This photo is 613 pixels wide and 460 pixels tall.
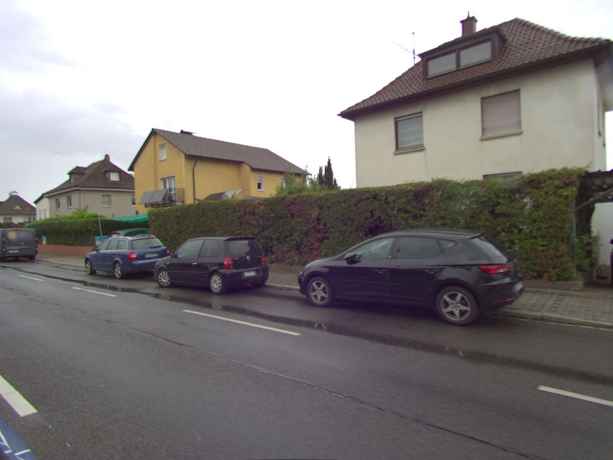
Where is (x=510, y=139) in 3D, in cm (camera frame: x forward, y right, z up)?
(1385, 726, 314)

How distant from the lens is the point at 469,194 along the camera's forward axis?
9027mm

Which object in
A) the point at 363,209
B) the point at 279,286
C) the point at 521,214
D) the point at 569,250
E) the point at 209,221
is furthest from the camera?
the point at 209,221

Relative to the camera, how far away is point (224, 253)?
9067mm

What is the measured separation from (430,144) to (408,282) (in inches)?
423

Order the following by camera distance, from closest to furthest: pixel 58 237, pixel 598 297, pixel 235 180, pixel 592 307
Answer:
pixel 592 307 → pixel 598 297 → pixel 58 237 → pixel 235 180

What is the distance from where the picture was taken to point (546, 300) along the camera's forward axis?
7291 mm

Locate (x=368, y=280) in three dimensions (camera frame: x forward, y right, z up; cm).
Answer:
(680, 109, -88)

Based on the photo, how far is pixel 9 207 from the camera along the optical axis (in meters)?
69.8

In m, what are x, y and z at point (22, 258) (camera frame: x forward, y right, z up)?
(23.30, -17.74, -1.72)

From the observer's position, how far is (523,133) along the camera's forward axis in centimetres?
1359

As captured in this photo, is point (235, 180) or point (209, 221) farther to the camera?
point (235, 180)

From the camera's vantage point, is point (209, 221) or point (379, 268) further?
point (209, 221)

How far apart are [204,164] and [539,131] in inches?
905

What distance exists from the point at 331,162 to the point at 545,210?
9.94 meters

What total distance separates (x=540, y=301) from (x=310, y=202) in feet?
22.4

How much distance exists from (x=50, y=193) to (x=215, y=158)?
26716mm

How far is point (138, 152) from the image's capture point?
32.1 metres

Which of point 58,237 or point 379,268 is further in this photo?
point 58,237

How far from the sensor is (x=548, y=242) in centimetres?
818

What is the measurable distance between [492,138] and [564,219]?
7.27 metres

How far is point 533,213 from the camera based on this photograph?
8242 millimetres

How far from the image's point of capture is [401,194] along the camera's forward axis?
32.9ft
